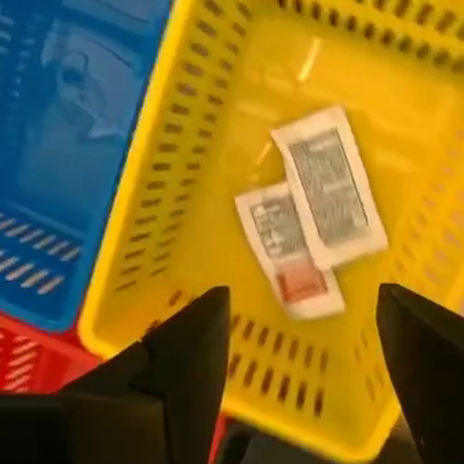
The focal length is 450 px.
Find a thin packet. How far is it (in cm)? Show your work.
Pixel: (344, 234)
Opposite edges: (306, 117), (352, 259)
Apparent size = √((352 − 306)² + (259 − 117)²) = 149 px
Actual size ≈ 6.1 cm
Distance = focal length × actual size ÷ apparent size = 450 × 6.1 ÷ 149 = 18.4 cm
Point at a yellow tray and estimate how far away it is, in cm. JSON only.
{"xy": [445, 58], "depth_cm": 15.9}
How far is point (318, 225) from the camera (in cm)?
17.9
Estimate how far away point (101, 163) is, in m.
0.203
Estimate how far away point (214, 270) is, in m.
0.203
